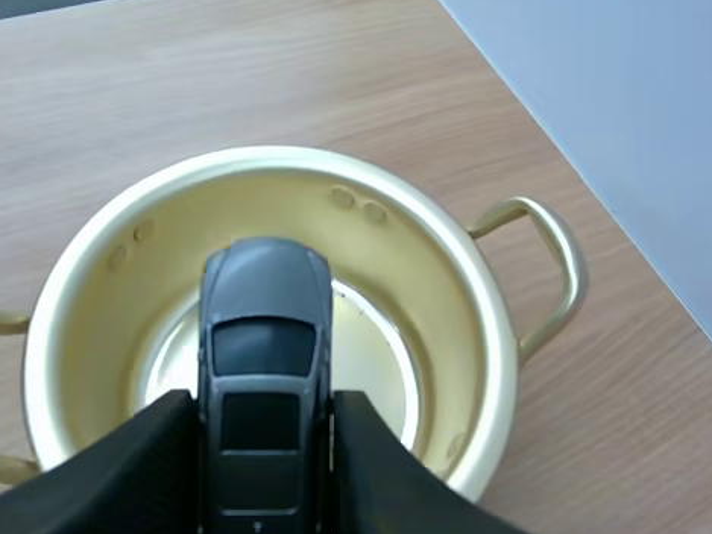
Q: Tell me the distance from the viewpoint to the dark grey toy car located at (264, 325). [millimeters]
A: 107 mm
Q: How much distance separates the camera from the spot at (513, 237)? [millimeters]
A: 308 mm
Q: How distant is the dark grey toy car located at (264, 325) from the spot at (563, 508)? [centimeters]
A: 19.1 cm
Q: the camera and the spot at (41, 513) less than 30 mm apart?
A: no
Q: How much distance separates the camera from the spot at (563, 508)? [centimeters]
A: 24.3 cm
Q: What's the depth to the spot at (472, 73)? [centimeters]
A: 36.9 cm
